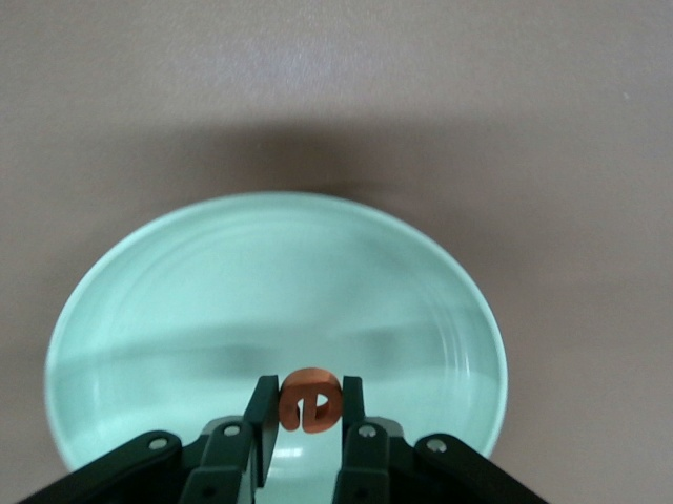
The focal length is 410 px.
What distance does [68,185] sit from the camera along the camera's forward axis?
16.6cm

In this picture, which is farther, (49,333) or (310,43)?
(49,333)

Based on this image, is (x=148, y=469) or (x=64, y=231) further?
(x=64, y=231)

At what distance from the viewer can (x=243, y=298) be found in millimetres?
181

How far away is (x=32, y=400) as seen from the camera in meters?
0.199

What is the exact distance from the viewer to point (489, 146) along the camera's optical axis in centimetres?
16.9

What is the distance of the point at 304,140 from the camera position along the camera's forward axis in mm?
165

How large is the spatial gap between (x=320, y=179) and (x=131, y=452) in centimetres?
11.5

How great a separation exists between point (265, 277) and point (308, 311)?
2.5cm

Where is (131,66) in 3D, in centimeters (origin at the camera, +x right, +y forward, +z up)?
(-7.8, 15.3, 7.1)

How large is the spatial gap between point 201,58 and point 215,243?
0.071 m

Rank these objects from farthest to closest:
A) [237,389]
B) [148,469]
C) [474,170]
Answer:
[237,389] > [474,170] > [148,469]

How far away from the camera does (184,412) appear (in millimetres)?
199

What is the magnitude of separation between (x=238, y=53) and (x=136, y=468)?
0.140 metres

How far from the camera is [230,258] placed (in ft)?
0.571

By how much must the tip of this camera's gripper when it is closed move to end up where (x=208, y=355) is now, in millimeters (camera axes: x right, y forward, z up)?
(-50, 26, 12)

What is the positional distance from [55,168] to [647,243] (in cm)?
26.0

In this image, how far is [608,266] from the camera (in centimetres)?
18.9

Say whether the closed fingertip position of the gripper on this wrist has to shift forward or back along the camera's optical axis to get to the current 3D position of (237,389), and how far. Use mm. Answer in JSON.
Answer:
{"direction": "forward", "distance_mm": 33}

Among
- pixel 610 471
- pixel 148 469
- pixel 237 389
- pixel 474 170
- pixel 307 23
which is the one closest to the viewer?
pixel 148 469

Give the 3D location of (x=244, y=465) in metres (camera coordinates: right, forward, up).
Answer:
(-0.024, 0.102, -0.054)

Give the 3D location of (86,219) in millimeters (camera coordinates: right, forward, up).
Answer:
(-107, 171, 14)

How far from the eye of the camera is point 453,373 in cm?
19.2

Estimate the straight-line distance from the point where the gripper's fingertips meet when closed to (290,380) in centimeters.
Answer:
2.2

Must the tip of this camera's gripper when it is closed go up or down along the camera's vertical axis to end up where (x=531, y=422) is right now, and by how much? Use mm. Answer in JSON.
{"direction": "down", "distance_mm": 31}

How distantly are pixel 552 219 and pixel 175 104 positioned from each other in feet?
0.546

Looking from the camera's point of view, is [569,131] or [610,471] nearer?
[569,131]
